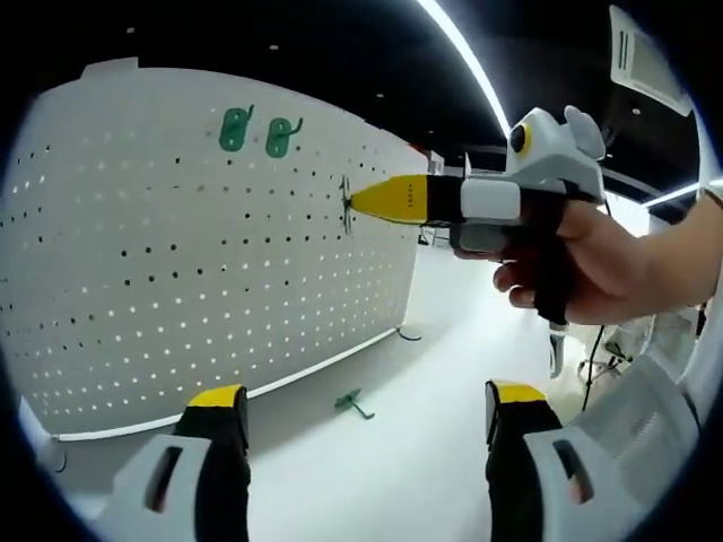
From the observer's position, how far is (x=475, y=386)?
1.109ft

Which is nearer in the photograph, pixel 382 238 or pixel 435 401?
pixel 435 401

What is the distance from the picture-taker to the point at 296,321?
29.8 cm

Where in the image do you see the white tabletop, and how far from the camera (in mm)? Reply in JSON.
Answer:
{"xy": [406, 463], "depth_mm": 201}

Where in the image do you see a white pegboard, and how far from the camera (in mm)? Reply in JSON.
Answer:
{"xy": [171, 260], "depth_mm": 163}

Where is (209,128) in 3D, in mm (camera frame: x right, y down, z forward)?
(-140, -133, 151)

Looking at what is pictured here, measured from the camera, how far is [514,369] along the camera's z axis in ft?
1.248

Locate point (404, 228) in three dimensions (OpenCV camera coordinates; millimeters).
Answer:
(75, -87, 431)

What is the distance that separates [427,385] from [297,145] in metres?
0.378

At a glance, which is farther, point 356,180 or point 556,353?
point 556,353

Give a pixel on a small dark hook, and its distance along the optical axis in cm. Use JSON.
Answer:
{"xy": [409, 338], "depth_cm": 48.4}

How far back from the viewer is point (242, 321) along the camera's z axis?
238mm

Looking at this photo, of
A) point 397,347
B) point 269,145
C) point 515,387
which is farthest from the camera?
point 397,347

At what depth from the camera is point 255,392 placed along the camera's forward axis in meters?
0.271

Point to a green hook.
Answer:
[346, 203]

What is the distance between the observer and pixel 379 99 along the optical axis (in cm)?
282.1

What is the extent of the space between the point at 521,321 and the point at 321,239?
65.9 cm

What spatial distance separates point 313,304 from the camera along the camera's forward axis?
12.31 inches

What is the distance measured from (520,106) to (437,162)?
2.360 meters

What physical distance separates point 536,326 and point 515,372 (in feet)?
1.031

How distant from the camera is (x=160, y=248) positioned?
0.152 metres
